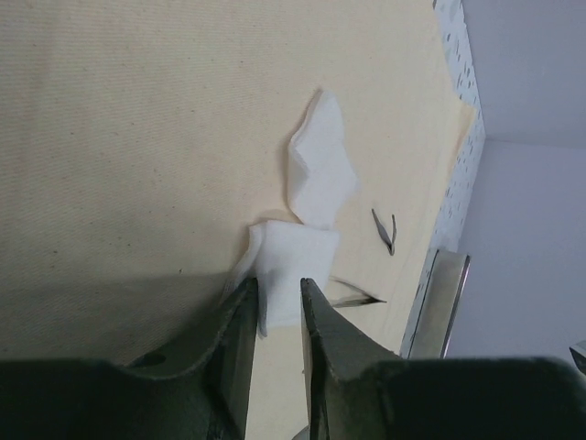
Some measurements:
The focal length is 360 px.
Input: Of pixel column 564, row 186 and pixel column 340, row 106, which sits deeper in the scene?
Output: Pixel column 564, row 186.
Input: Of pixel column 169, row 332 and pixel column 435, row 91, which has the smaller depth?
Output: Pixel column 169, row 332.
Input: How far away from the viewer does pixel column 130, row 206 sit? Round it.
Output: ~9cm.
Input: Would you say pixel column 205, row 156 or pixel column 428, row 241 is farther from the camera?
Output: Pixel column 428, row 241.
